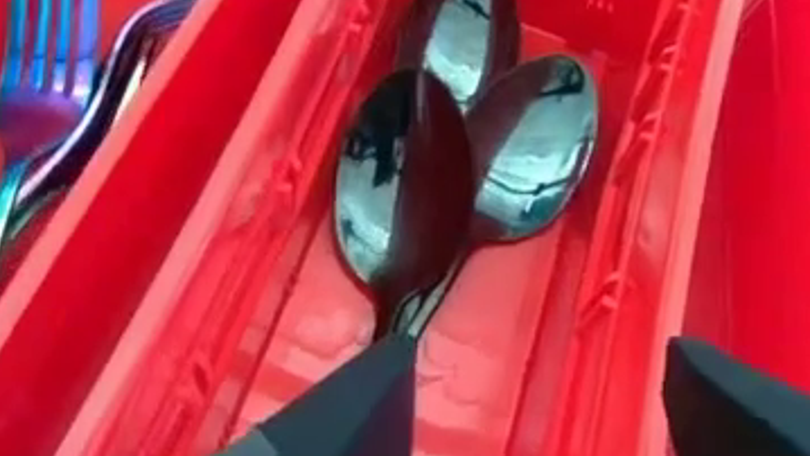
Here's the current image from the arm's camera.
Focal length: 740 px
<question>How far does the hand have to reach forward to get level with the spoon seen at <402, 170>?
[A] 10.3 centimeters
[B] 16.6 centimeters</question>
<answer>A</answer>
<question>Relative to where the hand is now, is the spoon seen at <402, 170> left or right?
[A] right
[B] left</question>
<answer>B</answer>
